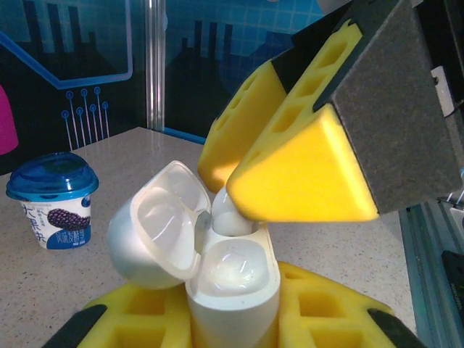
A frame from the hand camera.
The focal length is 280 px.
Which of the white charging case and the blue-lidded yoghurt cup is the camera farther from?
blue-lidded yoghurt cup
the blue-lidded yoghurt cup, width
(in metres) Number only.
0.09
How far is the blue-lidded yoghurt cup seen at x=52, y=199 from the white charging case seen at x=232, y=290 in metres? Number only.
0.34
